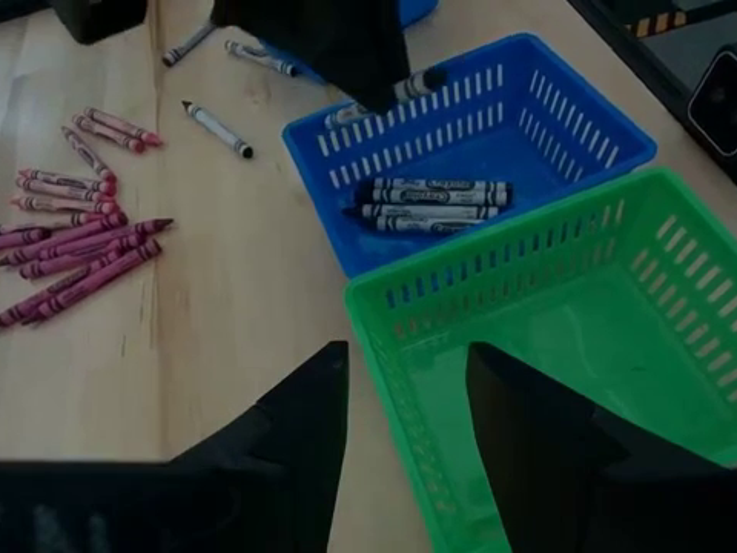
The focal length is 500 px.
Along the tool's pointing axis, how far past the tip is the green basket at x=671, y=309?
11.5 cm
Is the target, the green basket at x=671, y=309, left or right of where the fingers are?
right
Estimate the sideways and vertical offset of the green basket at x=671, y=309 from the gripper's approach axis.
13.1 cm to the right / 3.5 cm down
